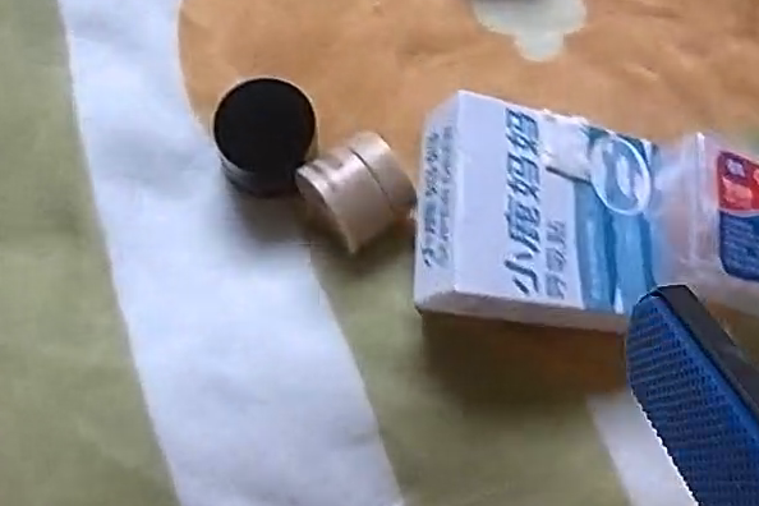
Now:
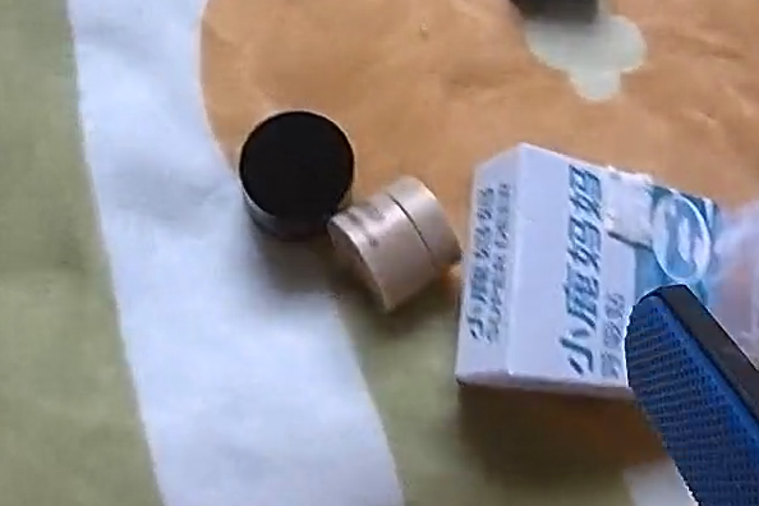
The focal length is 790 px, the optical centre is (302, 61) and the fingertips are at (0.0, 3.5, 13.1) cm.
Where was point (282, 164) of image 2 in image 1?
[251, 126]
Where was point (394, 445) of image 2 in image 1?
[364, 375]
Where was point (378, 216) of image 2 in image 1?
[339, 166]
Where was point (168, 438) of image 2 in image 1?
[158, 376]
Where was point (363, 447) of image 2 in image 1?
[337, 378]
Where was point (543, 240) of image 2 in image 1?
[484, 174]
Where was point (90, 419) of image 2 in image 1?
[87, 362]
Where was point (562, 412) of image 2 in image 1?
[522, 341]
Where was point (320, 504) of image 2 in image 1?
[300, 432]
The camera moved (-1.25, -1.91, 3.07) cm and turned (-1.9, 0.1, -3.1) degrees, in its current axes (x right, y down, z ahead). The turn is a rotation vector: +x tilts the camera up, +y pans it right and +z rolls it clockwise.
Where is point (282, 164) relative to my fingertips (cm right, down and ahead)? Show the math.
Match in image 1: (251, 126)
Lens distortion: small
Without the rotation = (251, 126) rotated by (1.9, -0.1, 3.1) degrees = (247, 97)
Disparity in y = 97 − 164 = -67 px
Pixels from centre = 97 − 61 = 36 px
Depth = (focal length × move down − pixels from centre × move ahead) ÷ disparity = (790 × (-1.91) − 36 × 3.07) ÷ (-67) = (-1508.9 − 110.52) ÷ (-67) = -1619.42 ÷ (-67) = 24.2 cm
Right of the camera = (x − centre x) × depth ÷ focal length = (282 − 302) × 24.2 ÷ 790 = -0.6 cm
Down from the camera = (y − centre y) × depth ÷ focal length = (164 − 61) × 24.2 ÷ 790 = 3.2 cm
Offset = (right, down, depth) − fingertips = (-0.6, 3.2, 24.2) − (0.0, 3.5, 13.1) = (-0.6, -0.3, 11.1) cm
If I closed now, would that point be between the fingertips? no
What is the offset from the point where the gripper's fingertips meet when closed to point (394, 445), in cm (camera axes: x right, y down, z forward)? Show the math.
Match in image 1: (364, 375)
Lens distortion: too large to triangulate
Depth by eye ≈ 21.3 cm
Right of the camera ≈ 2.7 cm
Down from the camera ≈ 11.4 cm
Offset = (right, down, depth) − fingertips = (2.7, 11.4, 21.3) − (0.0, 3.5, 13.1) = (2.7, 7.9, 8.2) cm
If I closed now, would that point be between the fingertips? no
